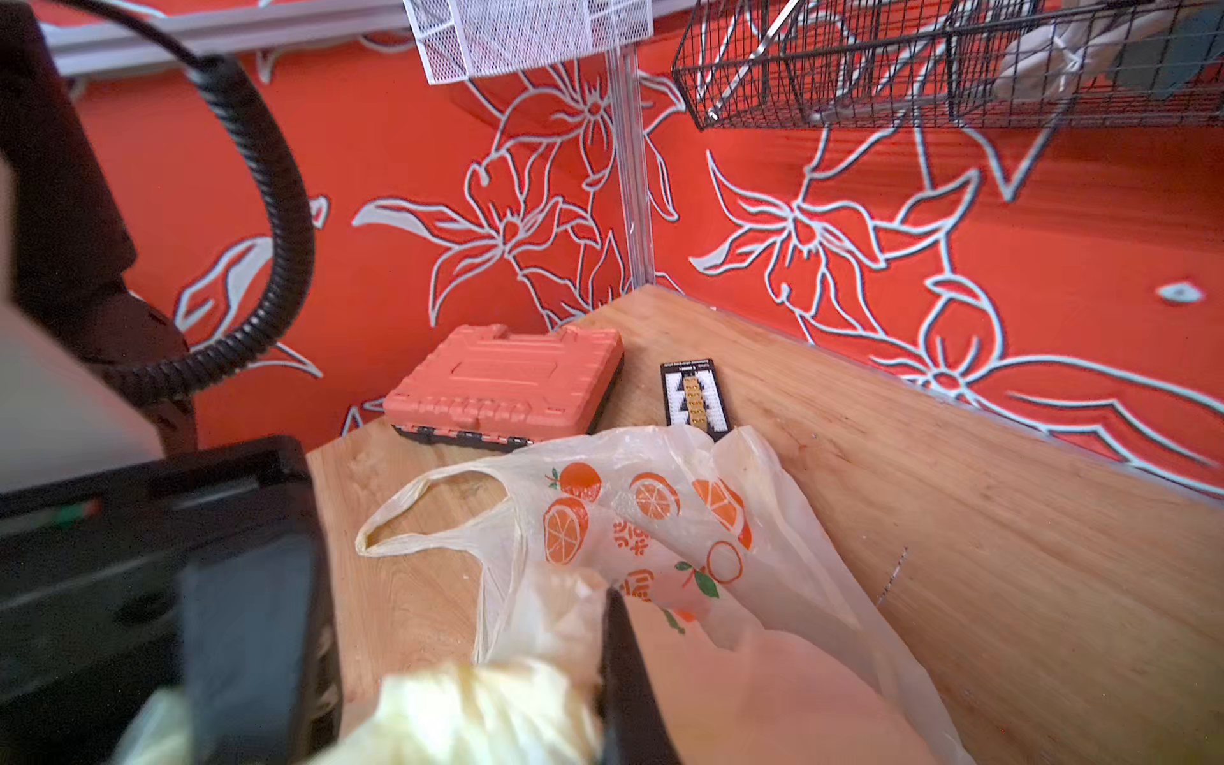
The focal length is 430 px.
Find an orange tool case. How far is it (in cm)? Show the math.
Location: (503, 391)
Edges: (399, 385), (609, 390)
Size in the image = √((609 − 399)² + (390 − 385)²) = 210 px
True size ≈ 27.0 cm
Distance from the camera = focal length × true size ÷ size in the image = 430 × 27.0 ÷ 210 = 55.3 cm
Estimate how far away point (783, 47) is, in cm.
43.3
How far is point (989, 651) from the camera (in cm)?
28.0
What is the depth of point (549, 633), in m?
0.076
